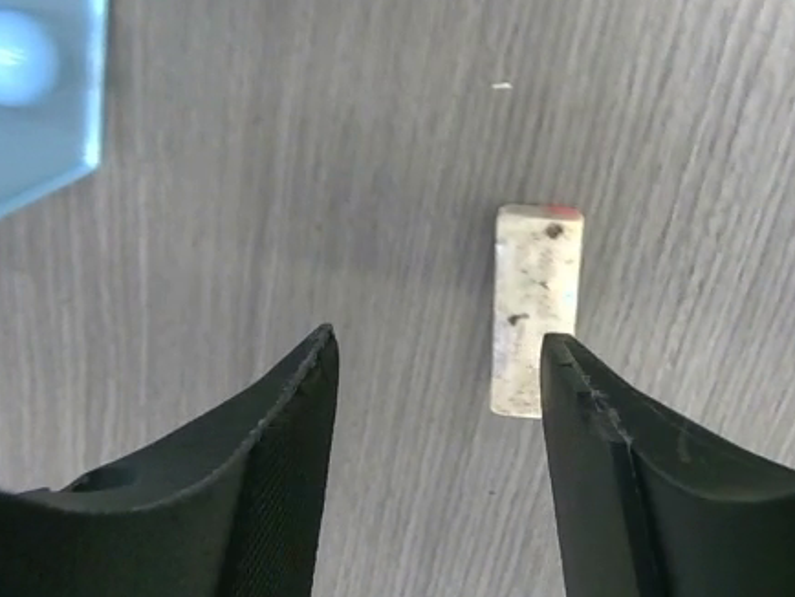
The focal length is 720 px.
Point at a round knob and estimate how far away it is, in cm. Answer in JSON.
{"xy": [10, 59], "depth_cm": 13.8}
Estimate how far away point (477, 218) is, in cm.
18.1
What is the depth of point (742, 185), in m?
0.169
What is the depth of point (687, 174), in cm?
17.0
